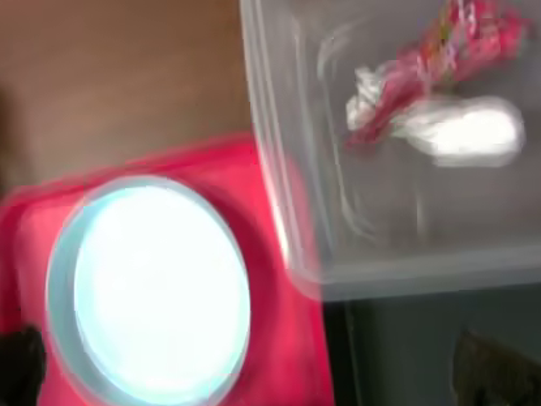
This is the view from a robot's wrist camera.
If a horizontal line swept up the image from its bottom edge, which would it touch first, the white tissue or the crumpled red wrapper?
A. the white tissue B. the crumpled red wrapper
A
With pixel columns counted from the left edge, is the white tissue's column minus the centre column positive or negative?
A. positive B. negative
A
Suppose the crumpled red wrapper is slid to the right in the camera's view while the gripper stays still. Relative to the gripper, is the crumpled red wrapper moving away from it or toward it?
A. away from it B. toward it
A
